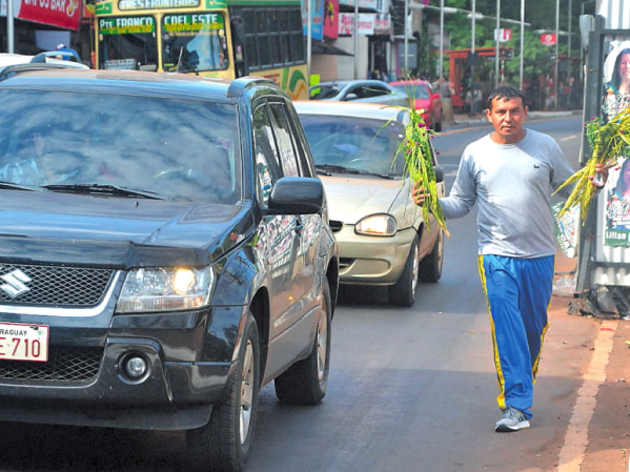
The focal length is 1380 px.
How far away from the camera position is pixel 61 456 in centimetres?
612

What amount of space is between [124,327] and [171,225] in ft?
1.91

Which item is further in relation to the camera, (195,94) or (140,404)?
(195,94)

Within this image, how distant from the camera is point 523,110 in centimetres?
724

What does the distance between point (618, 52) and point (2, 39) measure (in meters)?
23.7

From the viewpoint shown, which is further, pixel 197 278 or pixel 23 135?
pixel 23 135

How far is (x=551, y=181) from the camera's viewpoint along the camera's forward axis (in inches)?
284

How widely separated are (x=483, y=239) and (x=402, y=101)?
25.3 m

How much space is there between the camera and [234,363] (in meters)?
5.45

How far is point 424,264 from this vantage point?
13024 millimetres

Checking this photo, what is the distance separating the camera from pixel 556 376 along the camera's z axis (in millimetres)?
8735

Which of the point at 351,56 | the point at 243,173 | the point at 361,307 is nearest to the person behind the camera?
the point at 243,173

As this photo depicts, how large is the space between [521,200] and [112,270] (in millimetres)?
2680

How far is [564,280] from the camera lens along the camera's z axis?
12516mm

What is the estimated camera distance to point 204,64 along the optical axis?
27265 mm

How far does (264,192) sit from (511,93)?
1.59 m

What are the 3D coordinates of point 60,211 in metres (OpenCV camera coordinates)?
(-1.05, -0.10, 5.66)

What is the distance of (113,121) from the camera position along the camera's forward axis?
6.43 metres

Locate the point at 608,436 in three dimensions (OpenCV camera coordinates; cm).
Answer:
(150, 103, 702)

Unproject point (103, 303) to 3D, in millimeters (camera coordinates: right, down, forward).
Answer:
(-796, 253, 5179)

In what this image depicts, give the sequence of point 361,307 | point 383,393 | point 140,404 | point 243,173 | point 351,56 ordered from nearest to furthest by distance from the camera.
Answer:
point 140,404 < point 243,173 < point 383,393 < point 361,307 < point 351,56

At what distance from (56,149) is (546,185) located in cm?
255

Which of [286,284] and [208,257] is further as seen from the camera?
[286,284]
